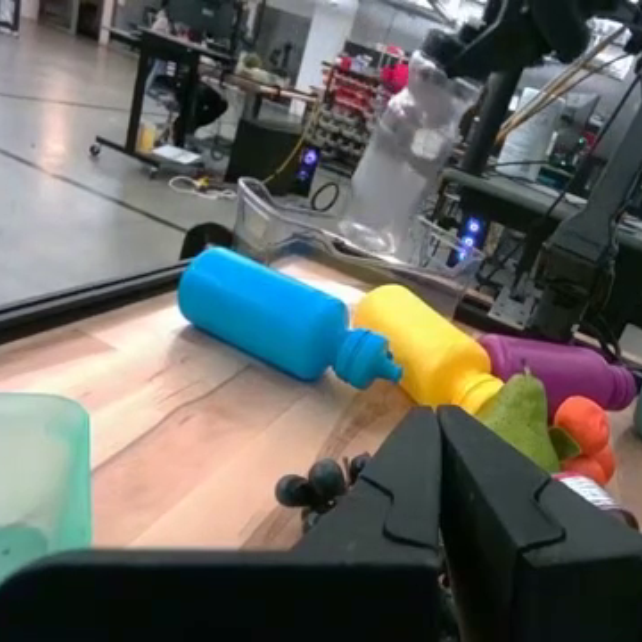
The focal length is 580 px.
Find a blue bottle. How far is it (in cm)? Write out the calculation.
Location: (266, 312)
Endpoints: (186, 272), (398, 378)
Apparent size = √((398 - 186)² + (378 - 272)²) = 237 px
Actual size ≈ 19.7 cm
Distance = focal length · actual size / apparent size = 580 · 19.7 / 237 = 48.2 cm
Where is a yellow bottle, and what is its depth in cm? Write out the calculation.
Location: (441, 357)
Endpoints: (403, 371), (450, 325)
Apparent size = √((450 - 403)² + (371 - 325)²) = 66 px
Actual size ≈ 5.6 cm
Distance = focal length · actual size / apparent size = 580 · 5.6 / 66 = 49.2 cm
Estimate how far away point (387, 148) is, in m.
0.55
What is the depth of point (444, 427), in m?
0.10
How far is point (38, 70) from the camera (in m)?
5.18
